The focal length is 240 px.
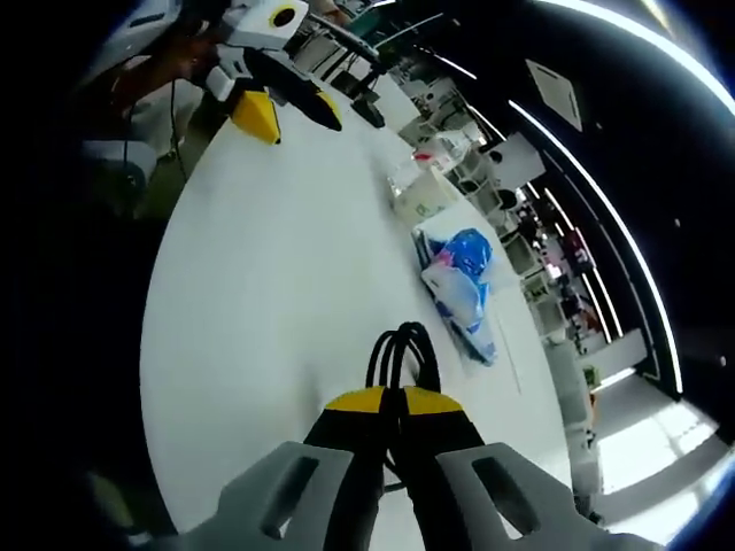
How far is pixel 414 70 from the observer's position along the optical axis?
12.488 feet

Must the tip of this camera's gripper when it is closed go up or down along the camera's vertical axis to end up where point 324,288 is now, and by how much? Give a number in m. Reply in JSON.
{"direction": "up", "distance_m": 0.048}

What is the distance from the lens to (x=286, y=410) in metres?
0.128

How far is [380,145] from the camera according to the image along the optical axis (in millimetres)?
500

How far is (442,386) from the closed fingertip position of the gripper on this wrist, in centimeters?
15.3

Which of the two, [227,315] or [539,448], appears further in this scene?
[539,448]

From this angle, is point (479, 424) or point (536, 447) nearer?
point (479, 424)

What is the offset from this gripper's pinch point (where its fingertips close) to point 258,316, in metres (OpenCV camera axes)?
(-0.098, -0.031, 0.018)

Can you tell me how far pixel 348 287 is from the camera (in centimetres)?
22.3

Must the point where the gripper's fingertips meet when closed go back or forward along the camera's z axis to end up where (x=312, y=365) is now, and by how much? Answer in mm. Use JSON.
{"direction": "forward", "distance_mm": 32}

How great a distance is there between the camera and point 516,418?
0.377m

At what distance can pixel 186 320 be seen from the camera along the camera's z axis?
0.105 metres

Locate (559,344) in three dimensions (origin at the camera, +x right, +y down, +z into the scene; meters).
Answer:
(0.889, 0.338, 1.016)

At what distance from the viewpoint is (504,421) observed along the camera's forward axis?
33.4cm

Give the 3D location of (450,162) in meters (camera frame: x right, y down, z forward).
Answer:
(0.099, -0.189, 0.353)

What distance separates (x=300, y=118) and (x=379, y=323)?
32.4 cm

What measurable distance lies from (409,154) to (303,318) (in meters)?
0.624

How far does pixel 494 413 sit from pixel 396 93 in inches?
93.30

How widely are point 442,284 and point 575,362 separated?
1119 mm

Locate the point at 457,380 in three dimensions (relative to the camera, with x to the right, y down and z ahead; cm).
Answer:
(8.8, 12.8, 28.5)

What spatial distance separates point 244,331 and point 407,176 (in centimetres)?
34.8

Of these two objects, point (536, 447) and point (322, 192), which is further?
point (536, 447)

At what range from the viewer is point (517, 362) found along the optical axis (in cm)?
51.3

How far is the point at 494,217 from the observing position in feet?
8.465

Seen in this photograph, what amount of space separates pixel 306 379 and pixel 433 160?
345 millimetres

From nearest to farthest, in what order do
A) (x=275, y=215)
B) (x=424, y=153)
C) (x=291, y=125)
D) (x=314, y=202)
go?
1. (x=275, y=215)
2. (x=314, y=202)
3. (x=291, y=125)
4. (x=424, y=153)

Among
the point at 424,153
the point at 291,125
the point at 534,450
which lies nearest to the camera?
the point at 291,125
